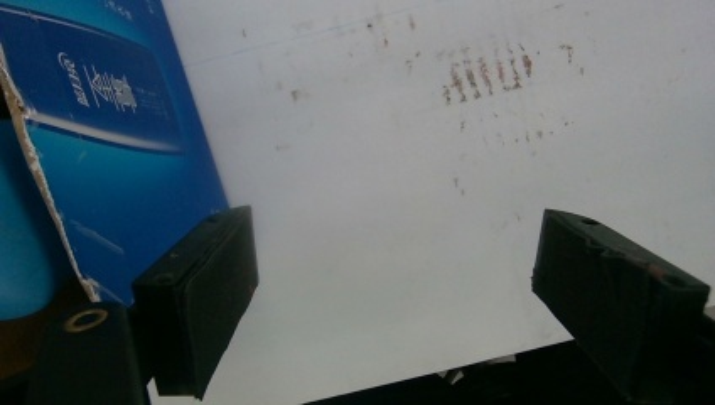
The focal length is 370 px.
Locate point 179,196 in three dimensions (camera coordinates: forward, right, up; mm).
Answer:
(215, -105, 4)

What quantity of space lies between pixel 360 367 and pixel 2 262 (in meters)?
0.259

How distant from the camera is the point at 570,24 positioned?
0.913 ft

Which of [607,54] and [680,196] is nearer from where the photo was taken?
[607,54]

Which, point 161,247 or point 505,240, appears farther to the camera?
point 505,240

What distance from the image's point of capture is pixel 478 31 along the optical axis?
277mm

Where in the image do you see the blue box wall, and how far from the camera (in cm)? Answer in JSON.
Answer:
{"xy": [118, 142], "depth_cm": 17.0}

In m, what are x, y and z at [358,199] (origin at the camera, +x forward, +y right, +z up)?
(0.295, 0.000, 0.002)

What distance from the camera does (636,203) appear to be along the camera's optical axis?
0.303 m

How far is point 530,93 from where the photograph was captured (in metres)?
0.286

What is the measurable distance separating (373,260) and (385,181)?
0.066 metres

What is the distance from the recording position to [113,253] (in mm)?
147

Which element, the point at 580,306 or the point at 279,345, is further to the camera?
the point at 279,345

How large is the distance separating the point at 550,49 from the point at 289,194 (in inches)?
9.16

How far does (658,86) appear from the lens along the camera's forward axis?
288 millimetres

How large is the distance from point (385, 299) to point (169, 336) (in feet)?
0.840

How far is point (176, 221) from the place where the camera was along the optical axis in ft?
0.666

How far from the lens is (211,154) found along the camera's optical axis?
0.283m
